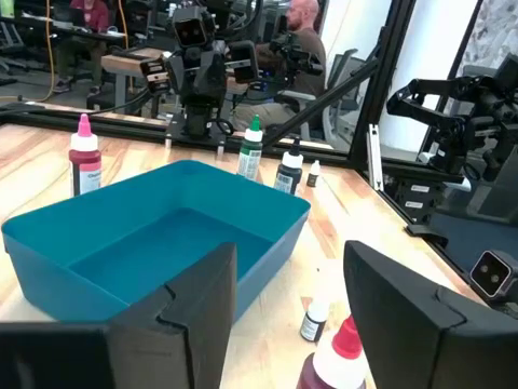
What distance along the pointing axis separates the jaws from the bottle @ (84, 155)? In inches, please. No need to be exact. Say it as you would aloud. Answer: Ten inches
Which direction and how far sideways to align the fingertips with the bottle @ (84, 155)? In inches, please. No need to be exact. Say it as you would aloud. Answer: Left: eight inches
